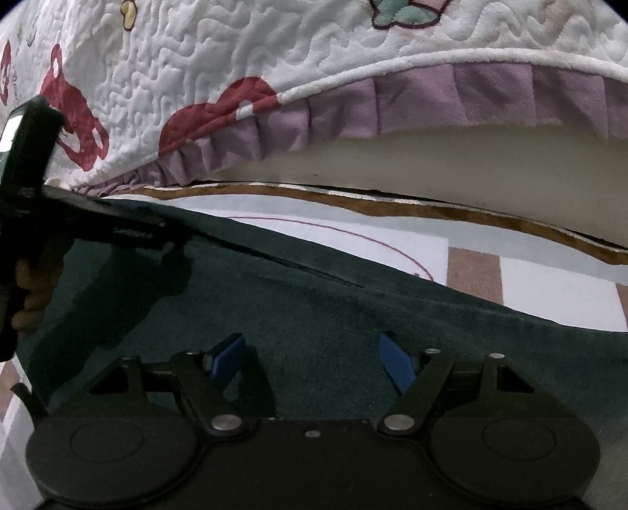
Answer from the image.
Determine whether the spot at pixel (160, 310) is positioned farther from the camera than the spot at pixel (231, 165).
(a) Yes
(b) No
(b) No
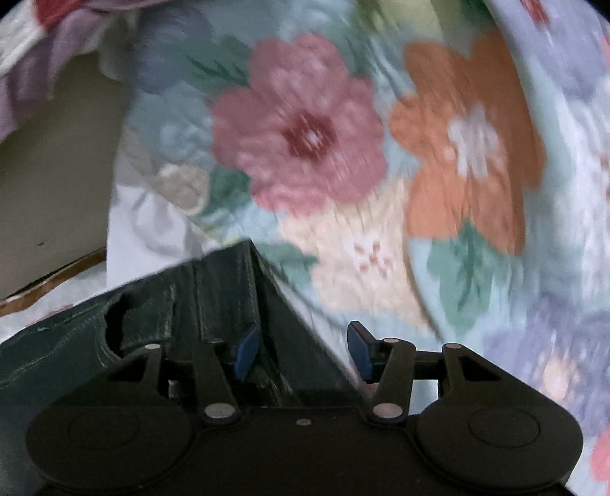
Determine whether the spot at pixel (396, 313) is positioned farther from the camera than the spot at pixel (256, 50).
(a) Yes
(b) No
(a) Yes
